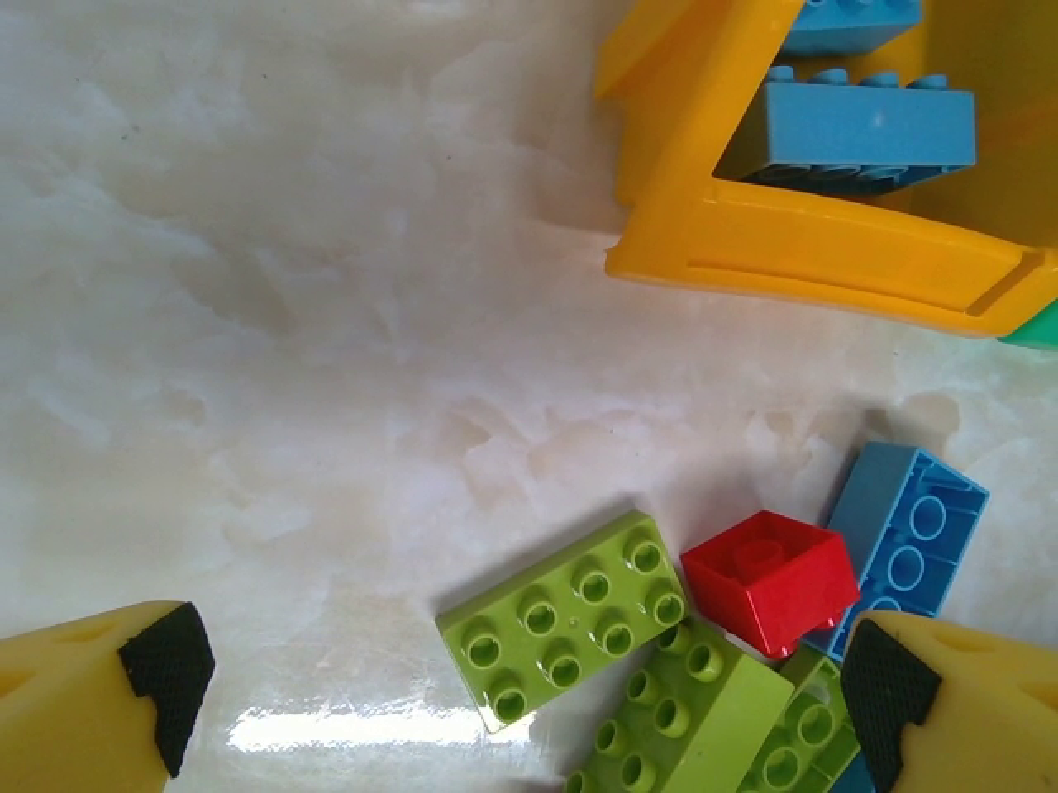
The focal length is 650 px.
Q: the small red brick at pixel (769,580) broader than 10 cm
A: Nope.
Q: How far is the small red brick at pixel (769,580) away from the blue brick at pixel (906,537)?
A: About 6.0 cm.
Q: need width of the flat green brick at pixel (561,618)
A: It's about 3.2 cm across.
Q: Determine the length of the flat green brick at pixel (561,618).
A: around 6.3 cm
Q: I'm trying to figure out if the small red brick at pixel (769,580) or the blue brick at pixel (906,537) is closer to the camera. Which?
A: That would be the small red brick.
